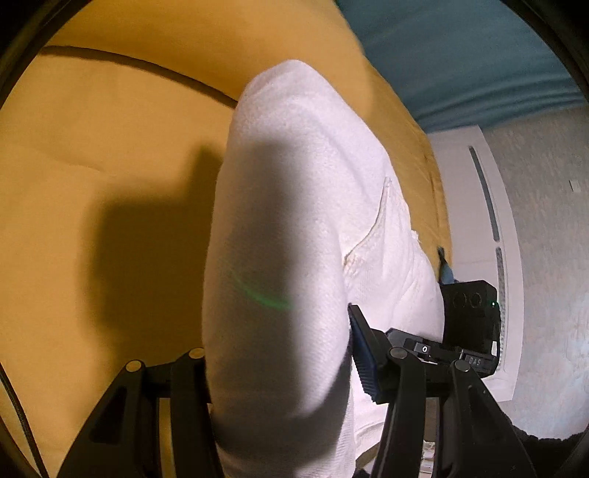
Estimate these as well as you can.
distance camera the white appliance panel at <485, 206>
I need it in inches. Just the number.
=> 39.3
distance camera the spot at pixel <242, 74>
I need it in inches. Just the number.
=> 8.9
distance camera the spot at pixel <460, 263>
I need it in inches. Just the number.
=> 43.2
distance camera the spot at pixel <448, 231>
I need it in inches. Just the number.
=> 42.1
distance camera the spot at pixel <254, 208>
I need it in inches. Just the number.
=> 3.6
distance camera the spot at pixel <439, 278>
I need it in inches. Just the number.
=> 33.3
